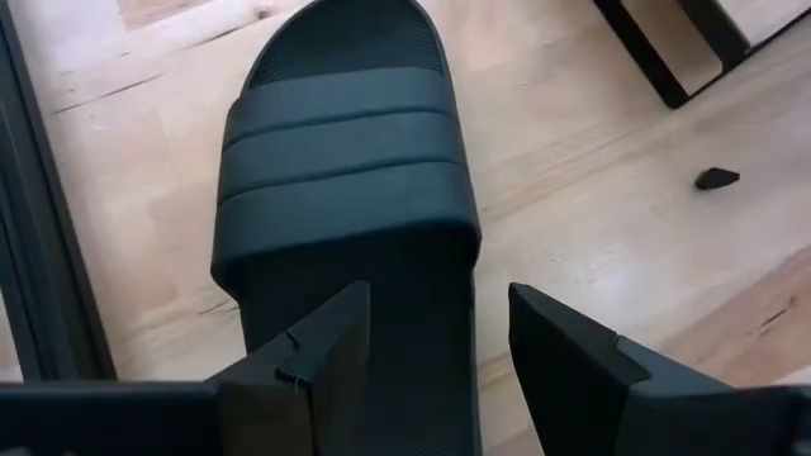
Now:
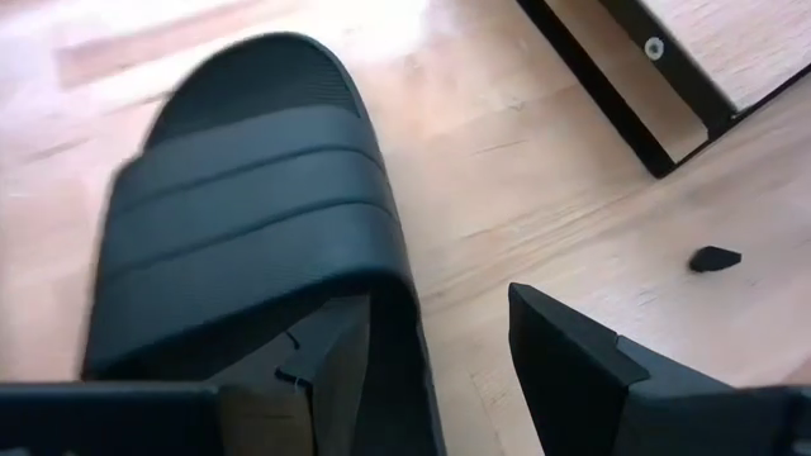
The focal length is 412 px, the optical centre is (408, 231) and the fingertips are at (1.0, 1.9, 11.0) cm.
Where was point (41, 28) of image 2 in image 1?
out of view
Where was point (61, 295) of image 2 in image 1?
[156, 218]
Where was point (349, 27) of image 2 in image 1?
out of view
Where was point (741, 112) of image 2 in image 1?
[753, 47]
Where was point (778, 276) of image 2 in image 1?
[770, 192]
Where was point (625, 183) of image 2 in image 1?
[643, 113]
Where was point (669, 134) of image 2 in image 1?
[685, 69]
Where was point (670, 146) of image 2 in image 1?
[685, 80]
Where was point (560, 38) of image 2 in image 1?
out of view
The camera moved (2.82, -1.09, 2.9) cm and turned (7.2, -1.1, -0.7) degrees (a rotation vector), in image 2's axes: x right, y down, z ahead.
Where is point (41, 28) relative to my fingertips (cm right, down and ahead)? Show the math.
In image 1: out of view, so can't triangulate
Depth by eye ~ 21.0 cm
Right of the camera ~ -18.9 cm
Down from the camera ~ -10.5 cm
From the fingertips = (right, down, depth) - fingertips = (-18.9, -10.5, 21.0) - (1.0, 1.9, 11.0) = (-19.9, -12.4, 10.0) cm
Would closing now pinch that exact spot? no
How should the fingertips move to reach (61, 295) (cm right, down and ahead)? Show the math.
In image 1: (156, 218)
Lens distortion: small
With the camera's turn undone = (156, 218) rotated by (-7.2, 1.1, 0.7) degrees = (166, 267)
Disparity in x = 166 - 61 = 105 px
Pixels from centre = 166 - 408 = -242 px
Depth = (focal length * move right - pixels from centre * move ahead) / disparity = (412 * 2.82 - (-242) * 2.9) / 105 = (1161.84 - (-701.8)) / 105 = 1863.64 / 105 = 17.7 cm
Right of the camera ~ -15.1 cm
Down from the camera ~ 2.8 cm
From the fingertips = (right, down, depth) - fingertips = (-15.1, 2.8, 17.7) - (1.0, 1.9, 11.0) = (-16.1, 0.9, 6.7) cm
Would closing now pinch that exact spot? no
